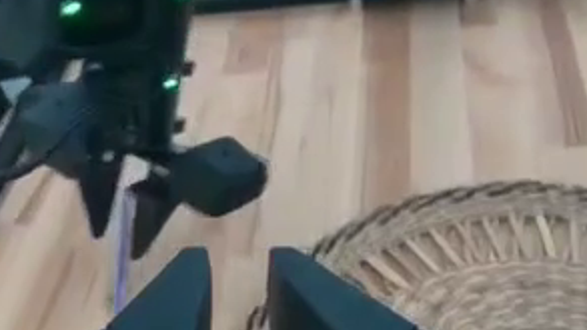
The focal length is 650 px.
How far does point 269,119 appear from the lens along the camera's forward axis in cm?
59.6

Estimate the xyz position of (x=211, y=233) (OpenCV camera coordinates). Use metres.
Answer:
(-0.067, 0.054, 0.512)

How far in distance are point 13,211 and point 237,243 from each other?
0.719ft

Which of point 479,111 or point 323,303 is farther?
point 479,111

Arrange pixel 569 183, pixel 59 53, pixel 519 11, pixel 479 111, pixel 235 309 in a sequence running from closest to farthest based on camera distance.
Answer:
pixel 59 53 → pixel 235 309 → pixel 569 183 → pixel 479 111 → pixel 519 11

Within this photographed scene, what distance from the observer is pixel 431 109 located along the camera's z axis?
574mm

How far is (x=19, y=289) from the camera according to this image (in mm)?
494

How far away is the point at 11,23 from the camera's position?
12.74 inches

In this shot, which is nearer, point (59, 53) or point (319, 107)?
point (59, 53)

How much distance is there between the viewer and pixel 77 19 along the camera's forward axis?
32.9cm

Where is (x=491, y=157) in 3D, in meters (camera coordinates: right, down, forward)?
(0.148, -0.006, 0.528)

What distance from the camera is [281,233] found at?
1.652 ft

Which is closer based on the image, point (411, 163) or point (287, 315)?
point (287, 315)

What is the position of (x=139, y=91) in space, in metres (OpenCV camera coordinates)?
(-0.095, -0.045, 0.389)

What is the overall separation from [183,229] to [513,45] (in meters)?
0.34

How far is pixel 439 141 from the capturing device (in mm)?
547

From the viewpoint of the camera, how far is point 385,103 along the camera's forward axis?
58.9cm

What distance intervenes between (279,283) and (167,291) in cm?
1.8

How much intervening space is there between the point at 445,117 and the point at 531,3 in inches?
6.78

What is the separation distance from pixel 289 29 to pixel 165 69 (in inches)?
12.33

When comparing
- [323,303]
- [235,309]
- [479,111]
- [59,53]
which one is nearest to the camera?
[323,303]

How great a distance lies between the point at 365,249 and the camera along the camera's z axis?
0.47 metres
